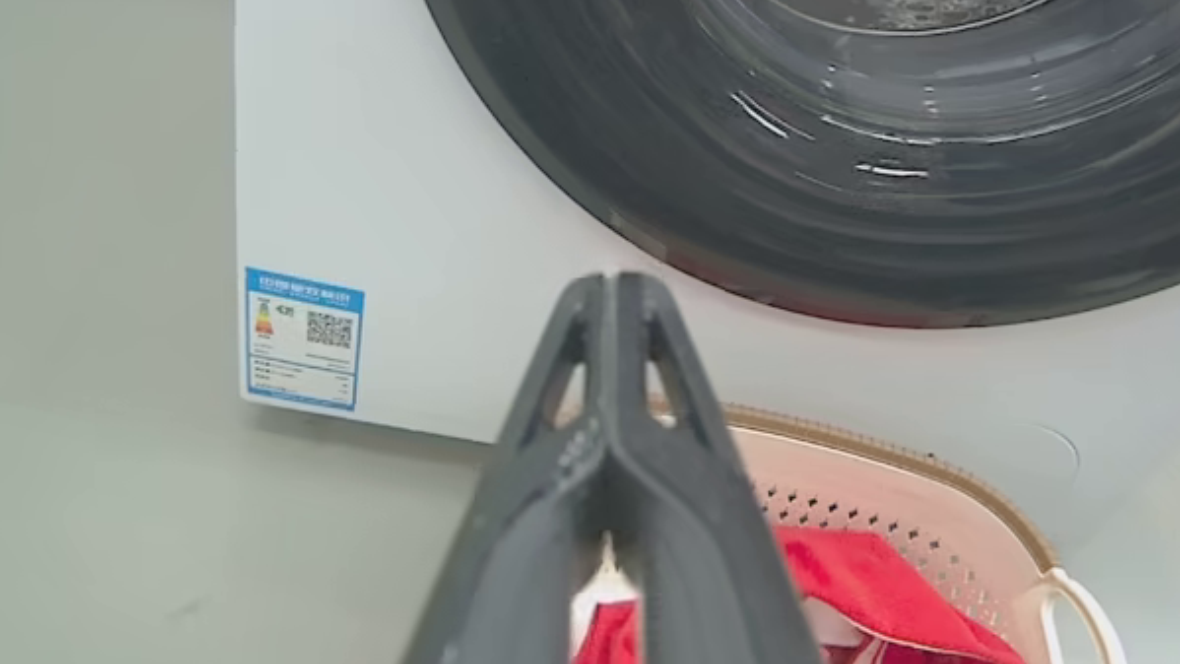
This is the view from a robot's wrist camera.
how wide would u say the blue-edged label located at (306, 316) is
approximately 7.0 cm

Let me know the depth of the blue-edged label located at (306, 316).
approximately 57.0 cm

